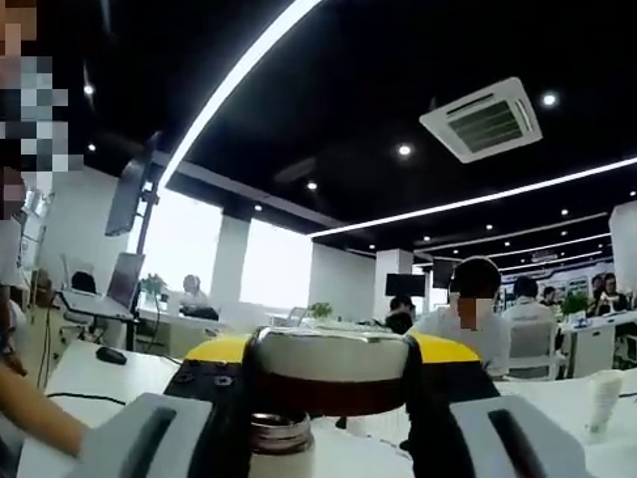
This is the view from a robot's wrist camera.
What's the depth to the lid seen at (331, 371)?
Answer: 0.09 m.
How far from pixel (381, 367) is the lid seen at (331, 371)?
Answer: 0.02 m.
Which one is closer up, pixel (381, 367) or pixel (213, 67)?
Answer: Pixel (381, 367).
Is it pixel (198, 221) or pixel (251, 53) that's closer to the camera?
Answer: Pixel (251, 53).
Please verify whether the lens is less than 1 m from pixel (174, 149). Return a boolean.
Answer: False
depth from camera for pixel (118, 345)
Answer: 1.66 m.
